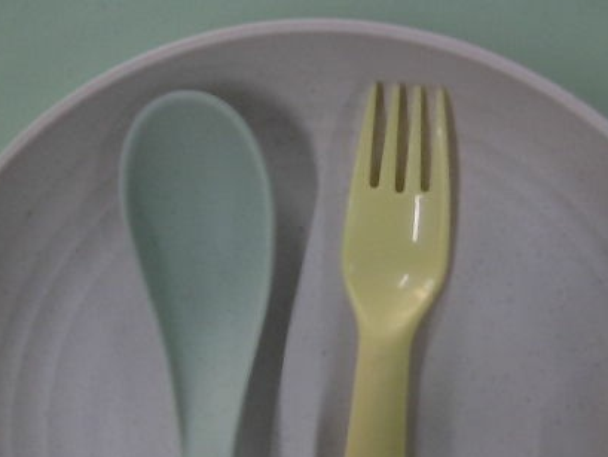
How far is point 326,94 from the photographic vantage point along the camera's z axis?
6.36 inches

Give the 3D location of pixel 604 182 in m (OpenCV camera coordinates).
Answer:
(0.065, -0.010, 0.147)

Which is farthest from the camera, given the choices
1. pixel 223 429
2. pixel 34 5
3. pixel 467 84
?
pixel 34 5

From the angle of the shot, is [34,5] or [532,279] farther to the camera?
[34,5]

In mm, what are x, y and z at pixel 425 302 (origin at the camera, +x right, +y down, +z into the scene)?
(29, 18, 163)

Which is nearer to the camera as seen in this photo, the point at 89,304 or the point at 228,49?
the point at 228,49

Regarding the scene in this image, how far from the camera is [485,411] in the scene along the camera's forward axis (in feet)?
0.540

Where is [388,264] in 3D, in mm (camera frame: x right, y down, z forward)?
(20, 9, 164)

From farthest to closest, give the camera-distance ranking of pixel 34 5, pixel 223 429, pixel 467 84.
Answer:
pixel 34 5
pixel 223 429
pixel 467 84

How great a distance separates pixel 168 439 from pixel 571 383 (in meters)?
0.102

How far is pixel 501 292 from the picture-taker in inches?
6.46

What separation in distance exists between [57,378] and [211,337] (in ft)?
0.140

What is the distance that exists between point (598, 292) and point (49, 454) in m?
0.142

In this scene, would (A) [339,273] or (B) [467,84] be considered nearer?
(B) [467,84]

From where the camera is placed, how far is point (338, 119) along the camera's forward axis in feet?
0.541

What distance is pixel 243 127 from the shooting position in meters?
0.163

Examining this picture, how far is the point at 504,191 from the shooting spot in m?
0.161

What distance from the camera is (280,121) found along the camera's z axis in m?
0.166

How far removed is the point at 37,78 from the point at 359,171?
9.0cm

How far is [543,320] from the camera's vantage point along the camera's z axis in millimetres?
162

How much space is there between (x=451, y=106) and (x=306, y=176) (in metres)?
0.038

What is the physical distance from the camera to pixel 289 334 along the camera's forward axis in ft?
0.564
